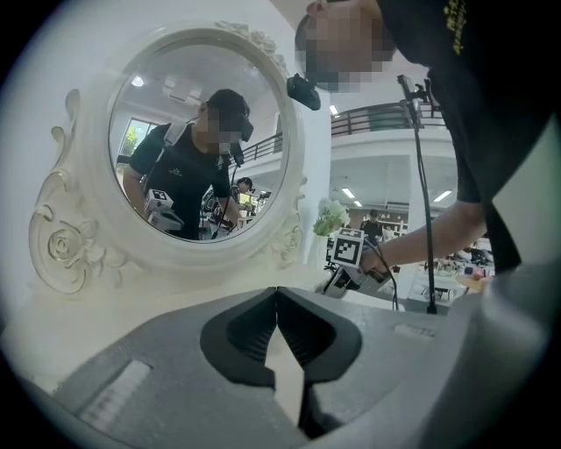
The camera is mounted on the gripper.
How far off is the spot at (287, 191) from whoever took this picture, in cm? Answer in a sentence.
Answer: In camera coordinates, the spot at (287, 191) has a depth of 40.5 centimetres.
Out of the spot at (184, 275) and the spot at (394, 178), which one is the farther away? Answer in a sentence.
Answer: Seen from the camera, of the spot at (184, 275) and the spot at (394, 178) the further one is the spot at (394, 178).
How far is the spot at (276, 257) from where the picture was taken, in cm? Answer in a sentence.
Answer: Seen from the camera, the spot at (276, 257) lies at a depth of 39.5 centimetres.
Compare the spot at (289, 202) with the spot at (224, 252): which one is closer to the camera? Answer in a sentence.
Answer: Measured from the camera, the closer of the spot at (289, 202) and the spot at (224, 252) is the spot at (224, 252).
